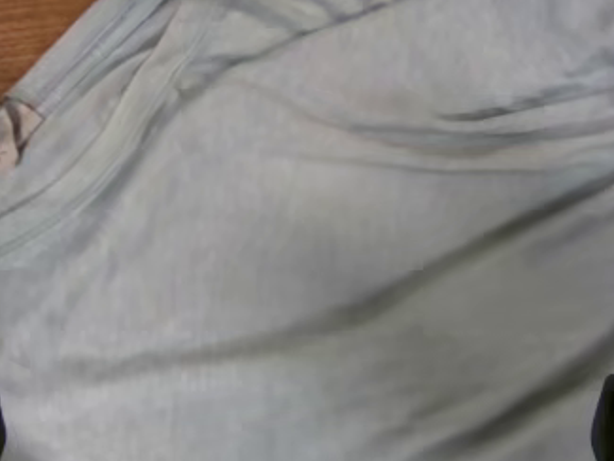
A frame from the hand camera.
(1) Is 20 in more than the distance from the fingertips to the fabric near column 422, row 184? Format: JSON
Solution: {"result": true}
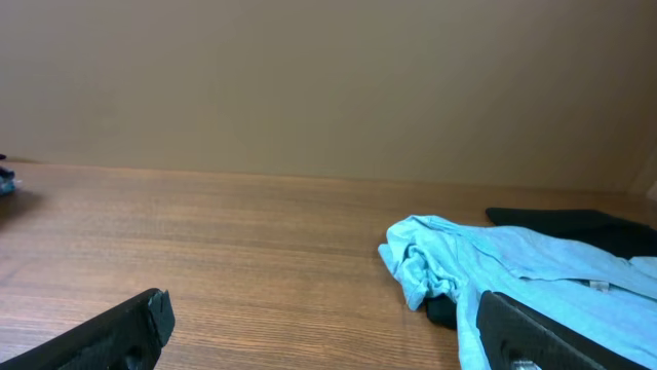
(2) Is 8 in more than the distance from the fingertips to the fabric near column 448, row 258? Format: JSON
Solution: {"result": false}
